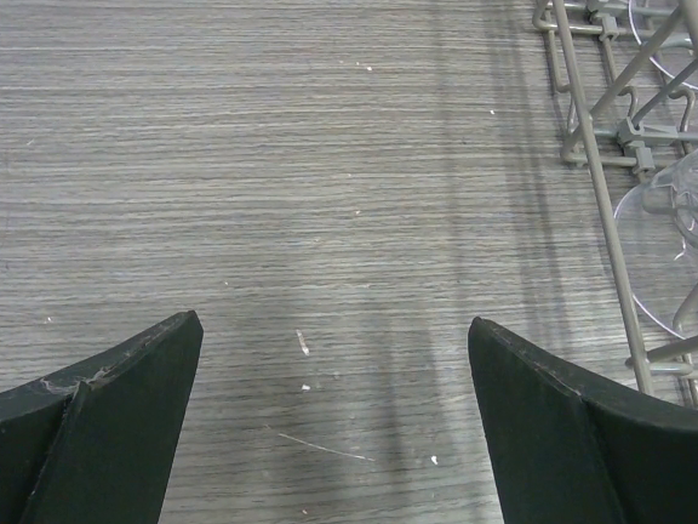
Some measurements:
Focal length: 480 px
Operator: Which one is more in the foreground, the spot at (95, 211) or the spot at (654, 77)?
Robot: the spot at (95, 211)
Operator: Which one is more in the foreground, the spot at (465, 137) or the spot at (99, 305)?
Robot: the spot at (99, 305)
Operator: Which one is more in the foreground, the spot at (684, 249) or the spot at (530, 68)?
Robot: the spot at (684, 249)
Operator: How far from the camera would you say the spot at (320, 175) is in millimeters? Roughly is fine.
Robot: approx. 219mm
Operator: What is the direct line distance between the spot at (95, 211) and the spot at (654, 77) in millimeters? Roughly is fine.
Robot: approx. 293mm
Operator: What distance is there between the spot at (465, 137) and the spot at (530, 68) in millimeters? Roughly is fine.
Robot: approx. 61mm
